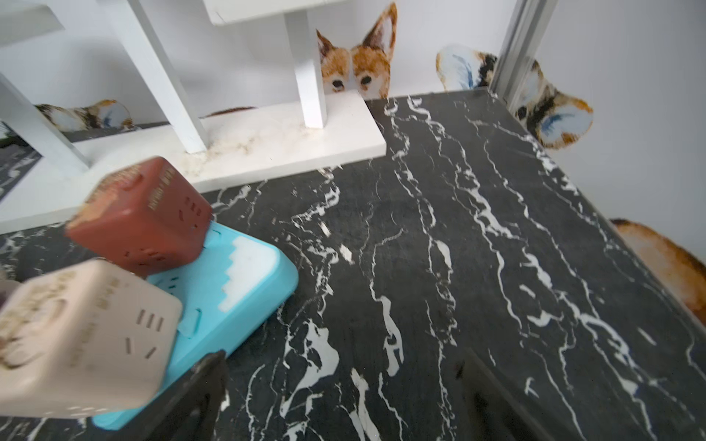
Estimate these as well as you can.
(1) The beige cube adapter near (x=76, y=335) stays where it is. Does the turquoise power strip near (x=244, y=290) need to be moved left or right to reach it?
Solution: left
(2) Going from the brown cube adapter near (x=142, y=217) to the turquoise power strip near (x=244, y=290), what are the camera-frame left/right, up/down and forward/back distances? (Unit: m)
Solution: right: 0.060 metres / down: 0.045 metres / forward: 0.009 metres
(3) In comparison to the turquoise power strip near (x=244, y=290), how is the beige cube adapter near (x=76, y=335) placed relative to the camera: farther or closer?
Solution: closer
(4) To be placed on the beige cube adapter near (x=76, y=335), does the brown cube adapter near (x=142, y=217) have to go down or up in the frame?
Solution: down
